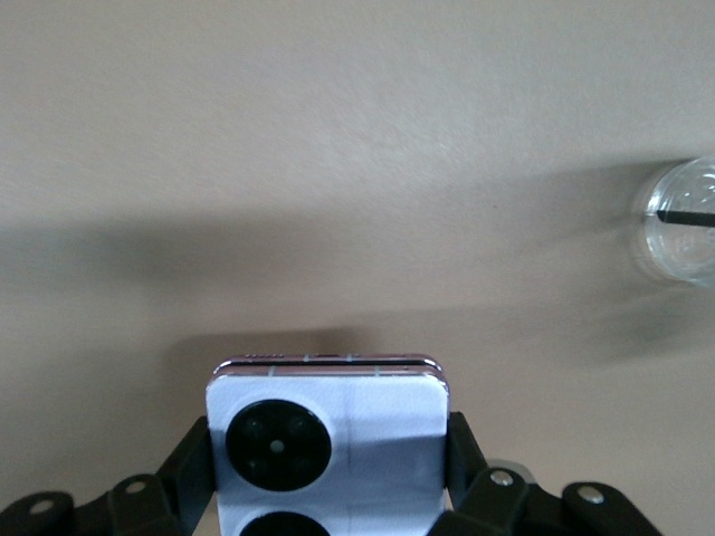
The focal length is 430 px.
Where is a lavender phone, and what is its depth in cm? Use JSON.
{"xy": [326, 447], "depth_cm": 12.6}
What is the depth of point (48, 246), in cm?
17.2
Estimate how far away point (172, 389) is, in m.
0.190
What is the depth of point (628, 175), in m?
0.203
